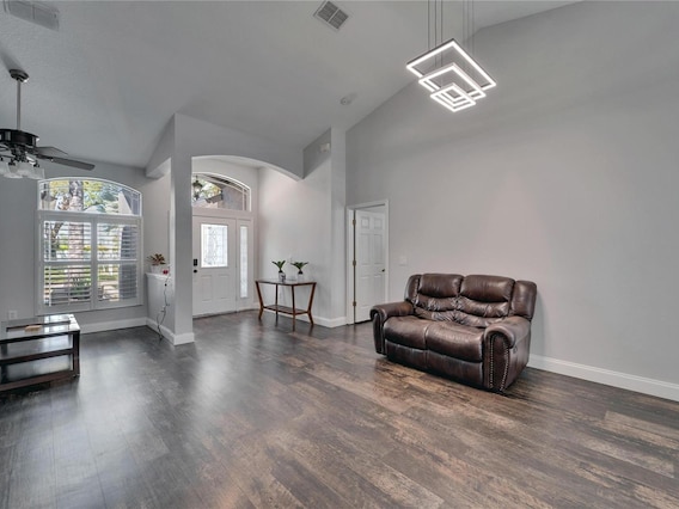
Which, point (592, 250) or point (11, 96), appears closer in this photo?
point (592, 250)

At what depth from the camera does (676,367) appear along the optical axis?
8.85ft

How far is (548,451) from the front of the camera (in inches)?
79.7

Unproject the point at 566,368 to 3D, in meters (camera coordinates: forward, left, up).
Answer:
(3.27, -2.35, -1.18)

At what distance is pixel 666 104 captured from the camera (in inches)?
107

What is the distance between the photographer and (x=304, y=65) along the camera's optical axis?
4.05 m

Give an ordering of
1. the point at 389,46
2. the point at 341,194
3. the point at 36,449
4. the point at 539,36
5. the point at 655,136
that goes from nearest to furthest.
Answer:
the point at 36,449 → the point at 655,136 → the point at 539,36 → the point at 389,46 → the point at 341,194

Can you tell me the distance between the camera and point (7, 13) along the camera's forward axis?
278 cm

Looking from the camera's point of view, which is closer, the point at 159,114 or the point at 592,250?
the point at 592,250

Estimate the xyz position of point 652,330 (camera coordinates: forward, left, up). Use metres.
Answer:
(2.81, -2.83, -0.69)

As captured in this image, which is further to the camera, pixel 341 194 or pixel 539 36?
pixel 341 194

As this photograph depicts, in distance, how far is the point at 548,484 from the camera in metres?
1.74

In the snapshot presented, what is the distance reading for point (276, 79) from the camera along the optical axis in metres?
4.20

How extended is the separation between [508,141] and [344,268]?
122 inches

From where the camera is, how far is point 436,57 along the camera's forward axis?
4145mm

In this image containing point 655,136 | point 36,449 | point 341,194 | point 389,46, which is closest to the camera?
point 36,449

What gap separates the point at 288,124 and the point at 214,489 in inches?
185

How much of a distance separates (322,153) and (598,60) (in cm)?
378

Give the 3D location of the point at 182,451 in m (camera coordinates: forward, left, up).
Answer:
(2.14, 1.00, -1.26)

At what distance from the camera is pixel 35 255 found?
4.94 meters

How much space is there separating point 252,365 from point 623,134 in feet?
14.4

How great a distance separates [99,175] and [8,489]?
4.85 meters

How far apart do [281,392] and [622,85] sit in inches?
168
